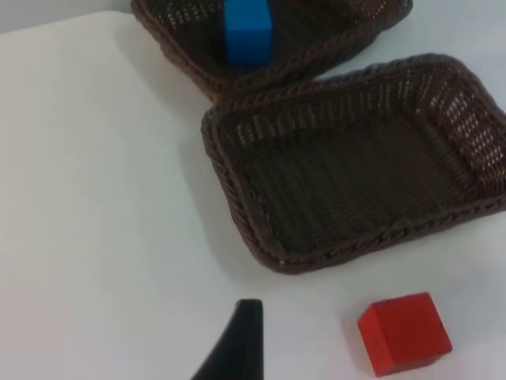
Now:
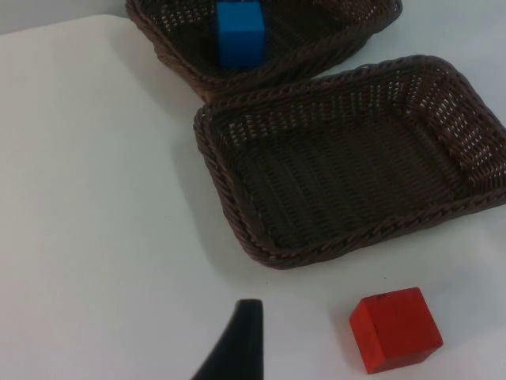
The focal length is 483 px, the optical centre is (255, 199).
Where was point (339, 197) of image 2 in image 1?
[348, 199]
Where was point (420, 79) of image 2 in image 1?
[430, 78]
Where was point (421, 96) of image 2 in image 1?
[431, 94]
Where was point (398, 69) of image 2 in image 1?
[408, 68]
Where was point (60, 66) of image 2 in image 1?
[67, 65]
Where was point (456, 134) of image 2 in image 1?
[467, 134]
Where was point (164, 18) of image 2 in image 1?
[170, 16]
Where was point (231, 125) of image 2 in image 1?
[238, 127]
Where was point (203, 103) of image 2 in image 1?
[211, 104]
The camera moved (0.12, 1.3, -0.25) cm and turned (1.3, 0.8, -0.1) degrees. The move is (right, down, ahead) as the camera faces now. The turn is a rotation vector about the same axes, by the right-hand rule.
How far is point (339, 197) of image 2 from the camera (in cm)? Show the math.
Same point in image 1: (348, 199)
Lens distortion: small
Without the rotation = (348, 199) rotated by (-1.3, -0.8, 0.1) degrees = (341, 210)
Parallax in y = 210 - 197 = 13 px
Pixels from centre = 210 - 199 = 11 px
Depth = (focal length * move down - pixels from centre * move ahead) / parallax = (483 * 1.3 - 11 * (-0.25)) / 13 = (627.9 - (-2.75)) / 13 = 630.65 / 13 = 48.5 cm
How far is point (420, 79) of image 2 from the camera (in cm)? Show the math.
Same point in image 1: (430, 78)
Lens distortion: small
Without the rotation = (430, 78) rotated by (-1.3, -0.8, 0.1) degrees = (422, 90)
Parallax in y = 90 - 79 = 11 px
Pixels from centre = 90 - 199 = -109 px
Depth = (focal length * move down - pixels from centre * move ahead) / parallax = (483 * 1.3 - (-109) * (-0.25)) / 11 = (627.9 - 27.25) / 11 = 600.65 / 11 = 54.6 cm
